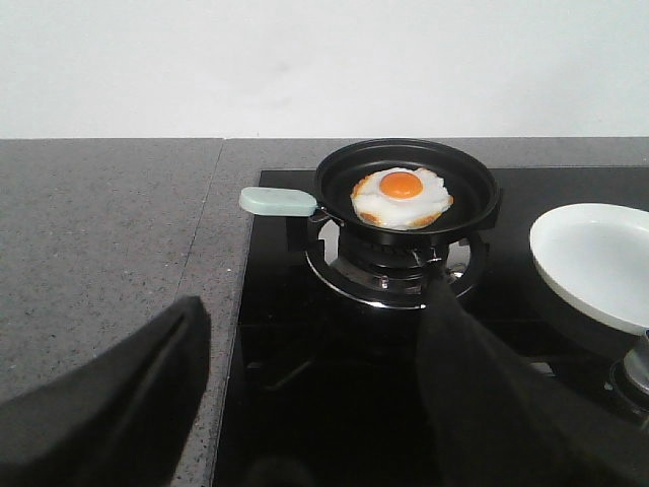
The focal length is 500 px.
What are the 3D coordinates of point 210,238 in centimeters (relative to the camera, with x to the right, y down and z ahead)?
(-12.2, 1.9, 52.7)

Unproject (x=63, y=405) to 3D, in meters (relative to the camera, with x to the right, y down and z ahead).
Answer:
(-0.037, 0.026, 0.071)

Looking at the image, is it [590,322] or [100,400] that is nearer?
[100,400]

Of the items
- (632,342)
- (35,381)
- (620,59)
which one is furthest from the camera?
(620,59)

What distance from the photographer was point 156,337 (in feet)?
0.304

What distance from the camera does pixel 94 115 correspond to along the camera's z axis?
0.693 meters

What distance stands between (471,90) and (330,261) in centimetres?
36.1

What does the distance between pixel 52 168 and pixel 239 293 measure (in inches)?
13.92

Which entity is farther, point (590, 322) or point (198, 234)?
point (198, 234)

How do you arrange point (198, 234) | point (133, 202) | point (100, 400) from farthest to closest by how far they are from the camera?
point (133, 202) > point (198, 234) > point (100, 400)

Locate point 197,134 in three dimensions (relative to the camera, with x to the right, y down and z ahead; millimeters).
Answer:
(-184, -124, 715)

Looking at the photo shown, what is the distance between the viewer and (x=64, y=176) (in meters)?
0.629

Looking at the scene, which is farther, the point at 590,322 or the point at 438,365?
the point at 590,322

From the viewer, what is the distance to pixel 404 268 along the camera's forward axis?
0.448m

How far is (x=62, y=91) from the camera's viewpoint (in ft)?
2.206

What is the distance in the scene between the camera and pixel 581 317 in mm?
433

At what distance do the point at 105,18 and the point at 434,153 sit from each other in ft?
1.435

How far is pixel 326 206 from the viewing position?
0.419 m

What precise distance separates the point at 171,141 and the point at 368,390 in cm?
48.3

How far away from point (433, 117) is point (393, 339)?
396mm

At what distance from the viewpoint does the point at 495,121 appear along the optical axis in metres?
0.713

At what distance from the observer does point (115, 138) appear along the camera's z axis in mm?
715

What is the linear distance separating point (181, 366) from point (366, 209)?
353 millimetres
